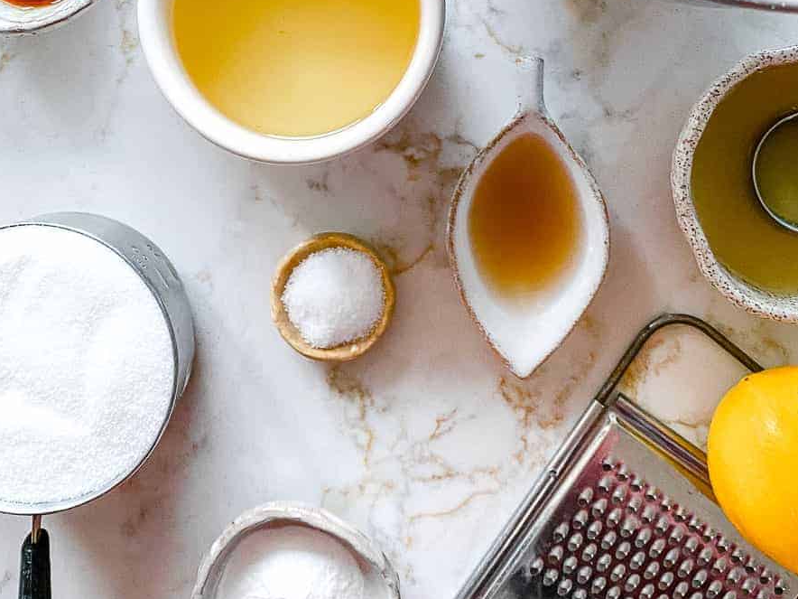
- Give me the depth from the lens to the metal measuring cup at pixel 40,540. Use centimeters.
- 50.9 cm
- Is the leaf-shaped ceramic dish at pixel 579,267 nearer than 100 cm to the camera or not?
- yes
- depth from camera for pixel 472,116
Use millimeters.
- 546 mm
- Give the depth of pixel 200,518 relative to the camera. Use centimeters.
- 54.3 cm
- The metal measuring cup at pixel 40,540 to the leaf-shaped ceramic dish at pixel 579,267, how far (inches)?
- 7.5 in
